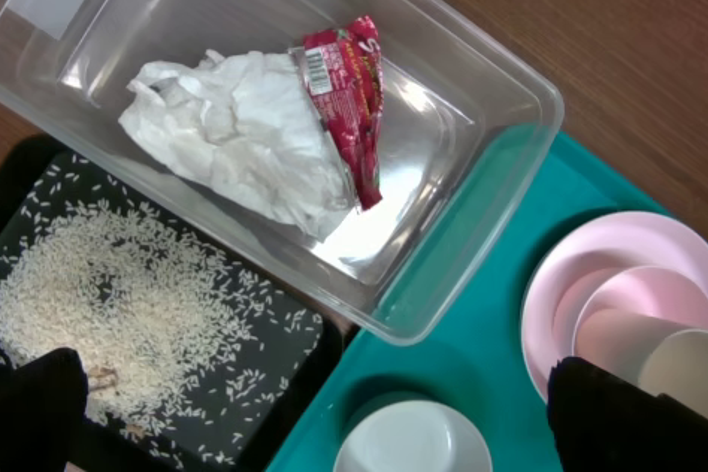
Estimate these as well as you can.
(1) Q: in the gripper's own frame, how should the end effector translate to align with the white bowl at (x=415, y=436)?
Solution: 7.8 centimetres right; 27.3 centimetres down
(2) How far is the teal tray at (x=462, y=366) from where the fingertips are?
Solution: 34.3 centimetres
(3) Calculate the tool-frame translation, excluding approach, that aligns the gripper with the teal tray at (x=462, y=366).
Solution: 11.8 centimetres right; 22.5 centimetres down
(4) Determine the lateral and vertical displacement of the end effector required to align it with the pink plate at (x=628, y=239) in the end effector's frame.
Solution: 25.4 centimetres right; 12.9 centimetres down
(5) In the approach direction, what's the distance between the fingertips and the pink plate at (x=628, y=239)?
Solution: 27.5 centimetres
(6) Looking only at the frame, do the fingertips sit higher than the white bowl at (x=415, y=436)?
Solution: yes
